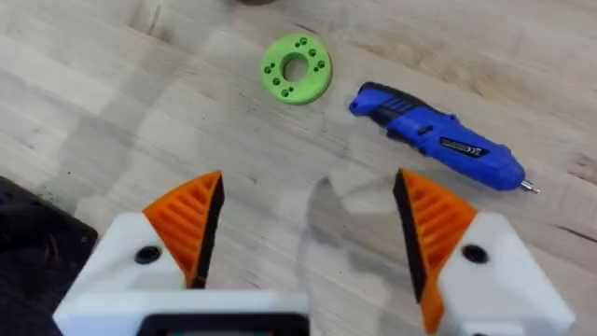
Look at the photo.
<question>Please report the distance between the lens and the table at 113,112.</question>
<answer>19.6in</answer>
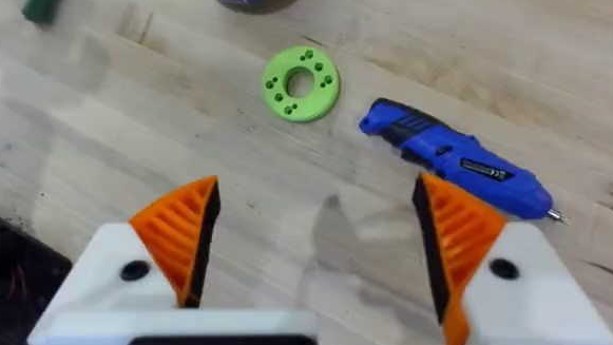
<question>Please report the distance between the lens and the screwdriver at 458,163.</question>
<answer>15.0in</answer>
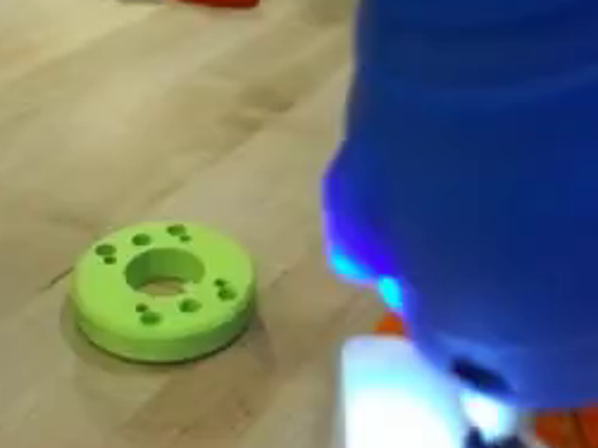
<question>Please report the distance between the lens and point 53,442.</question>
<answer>14.0in</answer>
